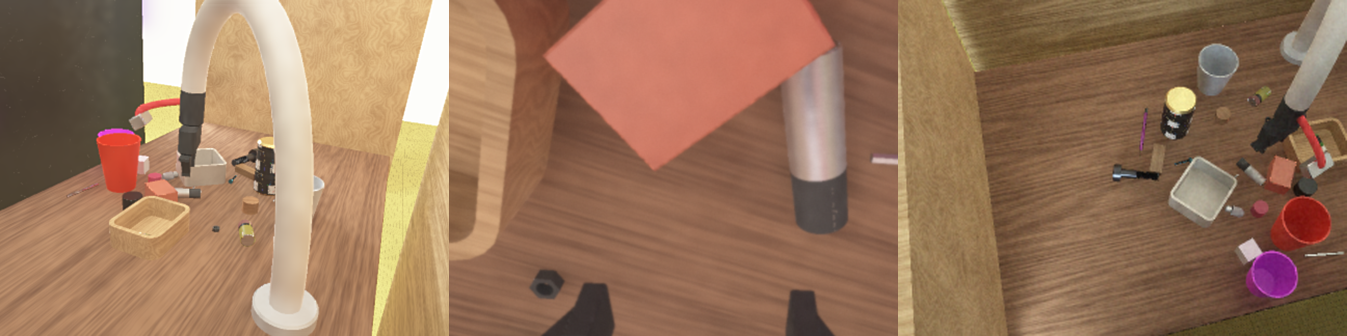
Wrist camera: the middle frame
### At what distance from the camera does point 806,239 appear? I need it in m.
Roughly 0.20 metres from the viewpoint.

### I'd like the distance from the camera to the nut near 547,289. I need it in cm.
About 23 centimetres.

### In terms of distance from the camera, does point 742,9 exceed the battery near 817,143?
no

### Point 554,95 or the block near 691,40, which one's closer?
The block near 691,40, by the look of it.

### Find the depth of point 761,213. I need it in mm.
Point 761,213 sits about 196 millimetres away.

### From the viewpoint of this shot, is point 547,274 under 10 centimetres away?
no

